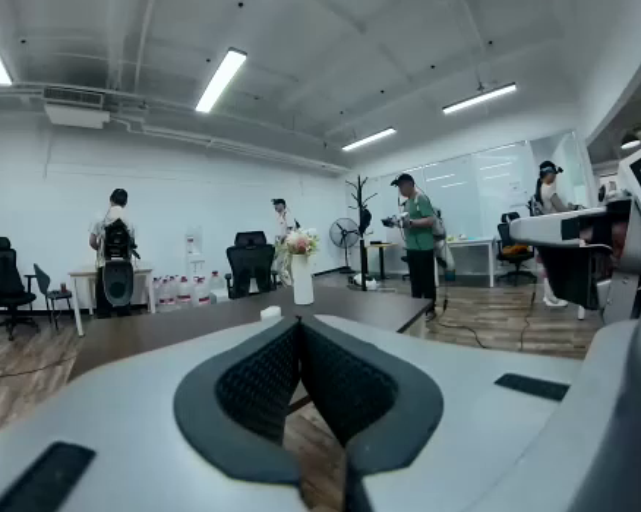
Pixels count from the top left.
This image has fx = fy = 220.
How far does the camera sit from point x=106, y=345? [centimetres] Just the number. 49.7
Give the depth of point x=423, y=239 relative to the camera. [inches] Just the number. 93.7
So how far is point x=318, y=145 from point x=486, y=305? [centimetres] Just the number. 478.5
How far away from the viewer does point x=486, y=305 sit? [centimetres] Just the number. 256.9
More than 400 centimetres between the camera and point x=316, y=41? No.
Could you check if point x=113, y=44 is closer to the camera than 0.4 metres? No.
